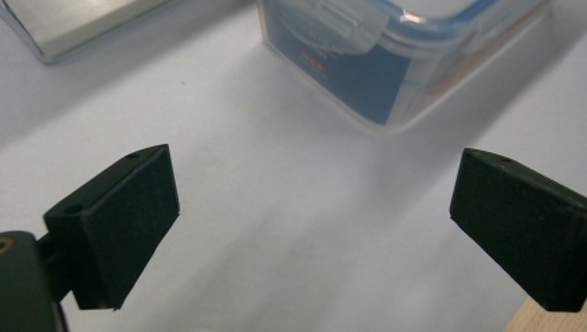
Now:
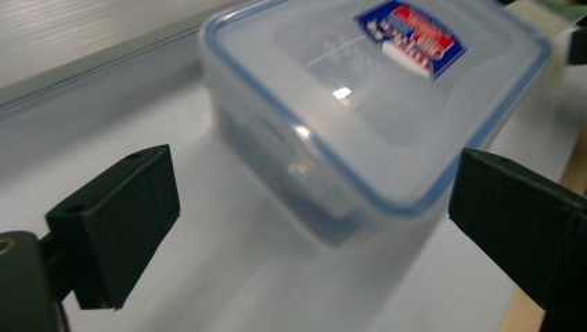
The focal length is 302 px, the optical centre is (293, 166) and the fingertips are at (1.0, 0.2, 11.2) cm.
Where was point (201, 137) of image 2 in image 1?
[253, 47]
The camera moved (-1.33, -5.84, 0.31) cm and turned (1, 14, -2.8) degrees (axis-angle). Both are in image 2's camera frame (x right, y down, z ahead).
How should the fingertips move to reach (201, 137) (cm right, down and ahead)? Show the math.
Same point in image 1: (253, 47)
Lens distortion: small
Corrected for the turn = (253, 47) rotated by (-1, -14, 2.8) degrees = (181, 42)
Parallax in y = 42 − 137 = -95 px
Pixels from centre = 42 − 166 = -124 px
Depth = (focal length × move down − pixels from centre × move ahead) ÷ parallax = (302 × (-5.84) − (-124) × 0.31) ÷ (-95) = (-1763.68 − (-38.44)) ÷ (-95) = -1725.24 ÷ (-95) = 18.2 cm
Right of the camera = (x − centre x) × depth ÷ focal length = (201 − 293) × 18.2 ÷ 302 = -5.5 cm
Down from the camera = (y − centre y) × depth ÷ focal length = (137 − 166) × 18.2 ÷ 302 = -1.7 cm
From the fingertips = (right, down, depth) − fingertips = (-5.5, -1.7, 18.2) − (1.0, 0.2, 11.2) = (-6.5, -1.9, 7.0) cm
Would the fingertips close on that exact spot? no
